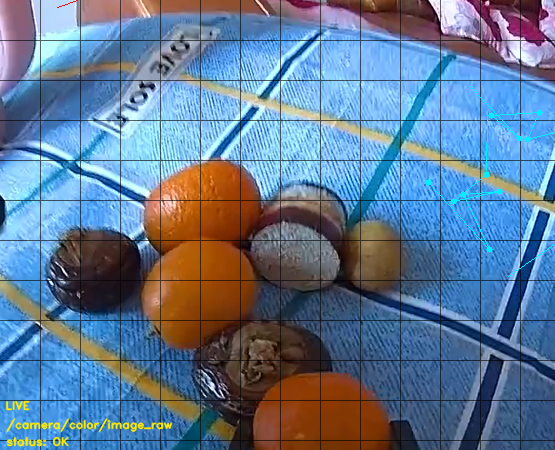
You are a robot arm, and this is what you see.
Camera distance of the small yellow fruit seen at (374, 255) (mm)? 170 millimetres or so.
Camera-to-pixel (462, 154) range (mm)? Depth: 215 millimetres.
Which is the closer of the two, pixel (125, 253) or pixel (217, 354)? Pixel (217, 354) is closest.
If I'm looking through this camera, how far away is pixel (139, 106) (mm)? That's 273 millimetres.
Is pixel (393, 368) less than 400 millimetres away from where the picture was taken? Yep
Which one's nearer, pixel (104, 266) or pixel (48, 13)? It's pixel (104, 266).
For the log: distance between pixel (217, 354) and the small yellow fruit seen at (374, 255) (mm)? I'd say 69 millimetres.
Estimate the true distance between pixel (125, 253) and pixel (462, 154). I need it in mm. Best guess: 159 millimetres.
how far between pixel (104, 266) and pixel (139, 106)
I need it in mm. Looks like 142 millimetres.
